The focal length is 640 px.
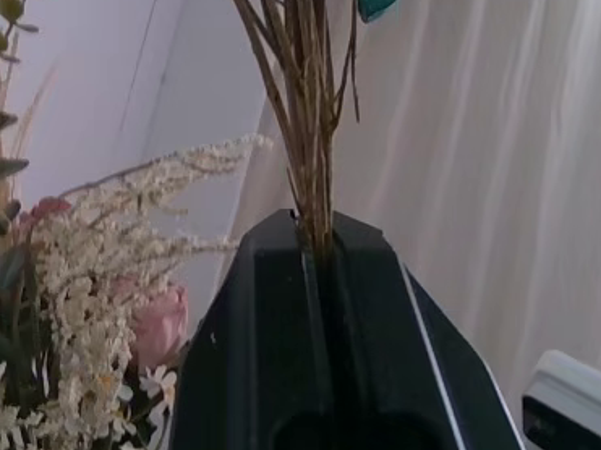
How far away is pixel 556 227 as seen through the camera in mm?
1332

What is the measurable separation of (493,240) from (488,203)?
0.08 metres

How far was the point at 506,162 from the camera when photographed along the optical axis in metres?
1.34

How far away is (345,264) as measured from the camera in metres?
0.07

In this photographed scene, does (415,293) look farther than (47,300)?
No

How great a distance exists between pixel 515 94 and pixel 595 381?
1.15m

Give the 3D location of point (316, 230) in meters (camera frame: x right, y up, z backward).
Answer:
(0.002, -0.001, -0.083)

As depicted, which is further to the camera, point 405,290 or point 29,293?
point 29,293

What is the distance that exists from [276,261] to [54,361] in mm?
153

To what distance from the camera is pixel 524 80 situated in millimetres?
1347

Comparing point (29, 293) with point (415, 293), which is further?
point (29, 293)

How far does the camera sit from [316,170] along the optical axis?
8.3cm

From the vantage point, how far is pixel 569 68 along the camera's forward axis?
1343 mm

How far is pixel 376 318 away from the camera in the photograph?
0.227 ft

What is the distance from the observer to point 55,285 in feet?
0.66

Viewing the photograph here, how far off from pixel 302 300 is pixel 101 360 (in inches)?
6.28

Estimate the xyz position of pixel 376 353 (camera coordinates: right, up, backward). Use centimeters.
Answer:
(0.8, -1.3, -6.6)

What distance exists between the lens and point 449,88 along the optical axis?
1.35m

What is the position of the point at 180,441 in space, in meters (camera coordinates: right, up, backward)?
(-0.012, -0.021, -0.061)

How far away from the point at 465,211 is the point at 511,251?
0.391 ft

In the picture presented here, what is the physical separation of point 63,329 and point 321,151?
149mm
